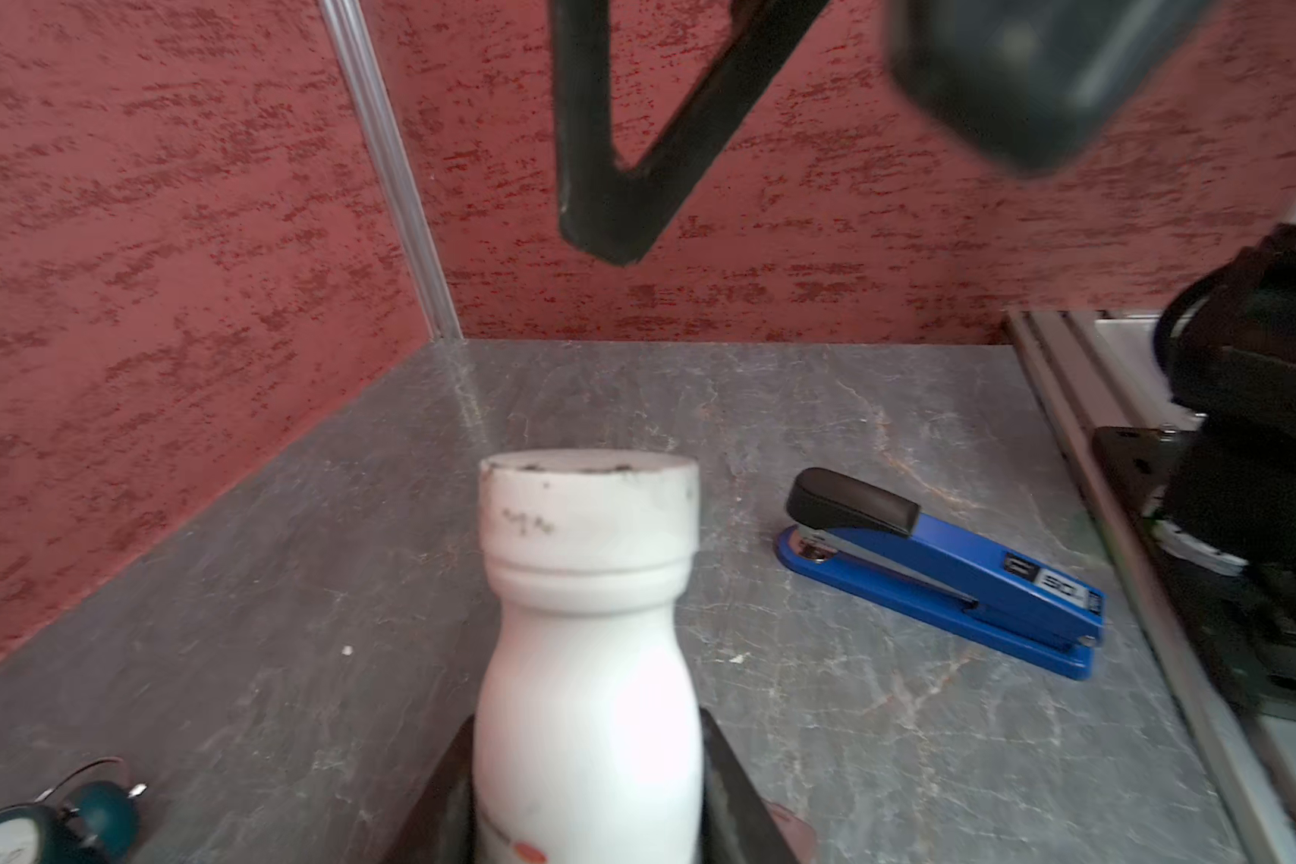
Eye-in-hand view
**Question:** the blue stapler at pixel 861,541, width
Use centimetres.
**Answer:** I'd put it at 5 centimetres.

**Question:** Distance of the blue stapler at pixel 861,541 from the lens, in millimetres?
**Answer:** 287 millimetres.

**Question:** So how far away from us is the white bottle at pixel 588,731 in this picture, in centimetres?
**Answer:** Roughly 6 centimetres.

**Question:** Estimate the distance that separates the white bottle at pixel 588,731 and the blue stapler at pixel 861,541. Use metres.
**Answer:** I'd say 0.27 metres.

